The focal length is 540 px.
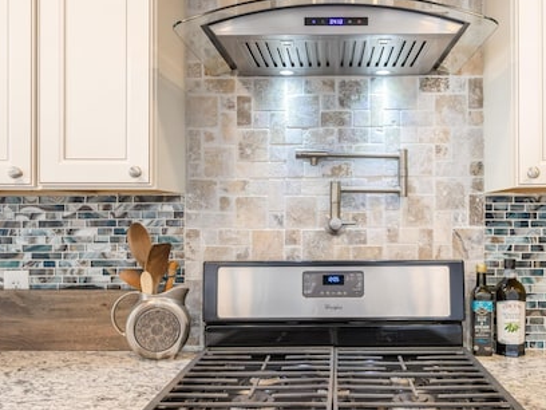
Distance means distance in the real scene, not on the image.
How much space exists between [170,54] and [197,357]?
0.95 m

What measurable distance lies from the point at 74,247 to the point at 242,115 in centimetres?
73

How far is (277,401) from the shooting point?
1.27 metres

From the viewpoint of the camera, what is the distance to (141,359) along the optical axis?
1.74 metres

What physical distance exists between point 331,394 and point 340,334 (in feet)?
1.61

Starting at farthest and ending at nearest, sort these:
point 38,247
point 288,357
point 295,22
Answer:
point 38,247, point 288,357, point 295,22

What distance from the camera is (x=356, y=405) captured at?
1.18 metres

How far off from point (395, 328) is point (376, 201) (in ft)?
1.43

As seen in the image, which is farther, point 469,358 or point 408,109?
point 408,109

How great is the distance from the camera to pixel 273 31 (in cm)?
139

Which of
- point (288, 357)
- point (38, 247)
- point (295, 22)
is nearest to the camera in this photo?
point (295, 22)

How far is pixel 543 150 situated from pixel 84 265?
60.2 inches

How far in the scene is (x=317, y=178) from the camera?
1.87 meters

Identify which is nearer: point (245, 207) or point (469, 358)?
point (469, 358)

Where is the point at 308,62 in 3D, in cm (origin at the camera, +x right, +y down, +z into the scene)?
(11, -44, 167)

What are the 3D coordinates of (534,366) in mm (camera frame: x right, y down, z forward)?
(781, 483, 1528)

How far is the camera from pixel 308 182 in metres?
1.87

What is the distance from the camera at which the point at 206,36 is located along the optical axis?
1.51 m

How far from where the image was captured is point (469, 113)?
181cm

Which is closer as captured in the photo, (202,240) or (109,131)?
(109,131)

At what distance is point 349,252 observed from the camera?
6.03ft

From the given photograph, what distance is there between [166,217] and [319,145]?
0.58 meters

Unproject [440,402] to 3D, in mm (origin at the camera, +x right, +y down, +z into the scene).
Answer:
(386, 454, 1196)
